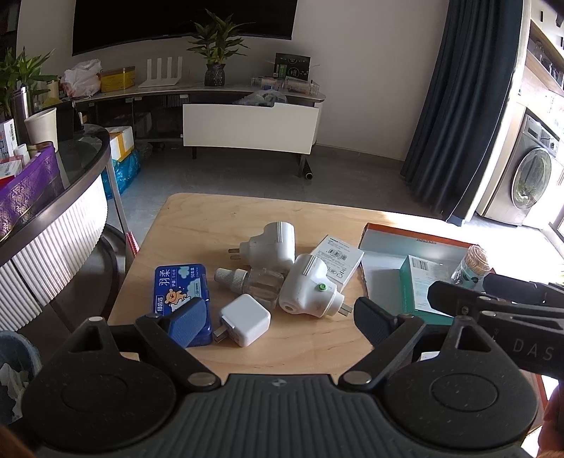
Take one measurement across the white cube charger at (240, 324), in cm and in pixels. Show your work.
Actual span ≈ 4.3 cm
Edge pixels: (225, 306), (254, 340)
Span in the image = √((254 − 225)² + (340 − 306)²) = 45 px
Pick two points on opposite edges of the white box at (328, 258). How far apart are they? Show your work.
Actual span ≈ 5.8 cm
Edge pixels: (314, 249), (353, 273)
Span in the image = √((353 − 314)² + (273 − 249)²) = 46 px
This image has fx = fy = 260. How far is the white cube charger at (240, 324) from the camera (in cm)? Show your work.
Distance = focal length × actual span / span in the image = 260 × 4.3 / 45 = 24.8 cm
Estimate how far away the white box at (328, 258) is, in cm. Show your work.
Distance = focal length × actual span / span in the image = 260 × 5.8 / 46 = 32.8 cm
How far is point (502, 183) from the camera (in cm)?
121.1
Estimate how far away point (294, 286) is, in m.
0.261
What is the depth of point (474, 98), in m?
0.854
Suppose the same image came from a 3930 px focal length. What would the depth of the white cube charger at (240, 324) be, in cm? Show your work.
Distance = focal length × actual span / span in the image = 3930 × 4.3 / 45 = 375.5 cm
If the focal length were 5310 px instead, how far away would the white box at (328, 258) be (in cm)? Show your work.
Distance = focal length × actual span / span in the image = 5310 × 5.8 / 46 = 669.5 cm
